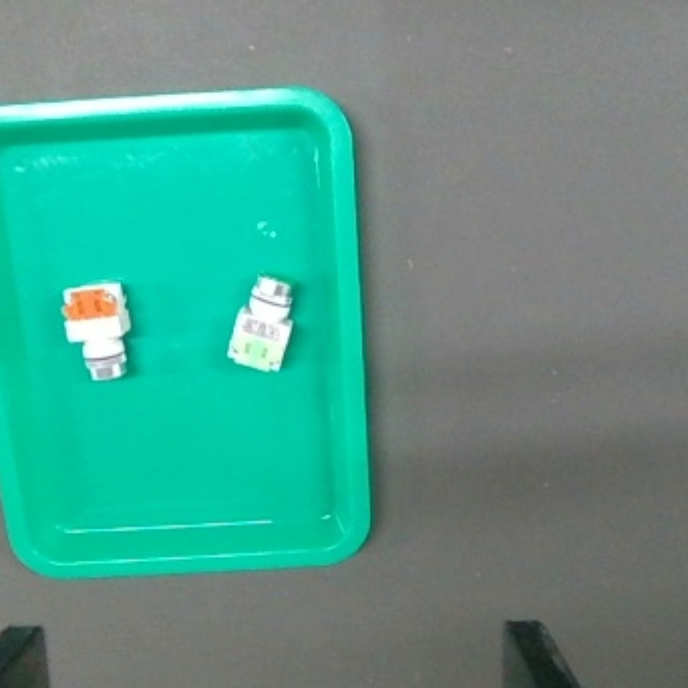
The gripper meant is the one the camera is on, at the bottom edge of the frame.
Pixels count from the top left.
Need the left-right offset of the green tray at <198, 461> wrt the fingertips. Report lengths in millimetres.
left by 87 millimetres
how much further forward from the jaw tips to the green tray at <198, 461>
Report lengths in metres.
0.414 metres
